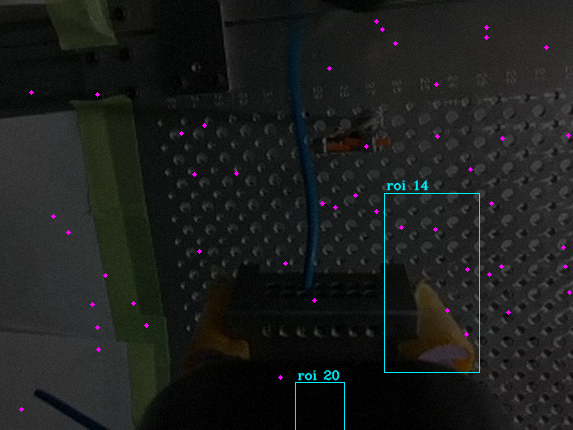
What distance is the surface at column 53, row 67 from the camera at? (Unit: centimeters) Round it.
That's 46cm.
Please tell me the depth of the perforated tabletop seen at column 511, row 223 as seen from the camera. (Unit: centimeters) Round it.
It's 41cm away.
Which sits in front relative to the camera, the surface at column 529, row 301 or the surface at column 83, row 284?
That's the surface at column 529, row 301.
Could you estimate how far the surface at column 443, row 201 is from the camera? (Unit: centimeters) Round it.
Its depth is about 41cm.
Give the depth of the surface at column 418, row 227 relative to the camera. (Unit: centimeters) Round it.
Roughly 42cm.
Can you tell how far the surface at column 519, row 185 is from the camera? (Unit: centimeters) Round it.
Roughly 40cm.
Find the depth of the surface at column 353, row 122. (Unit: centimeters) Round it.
That's 41cm.
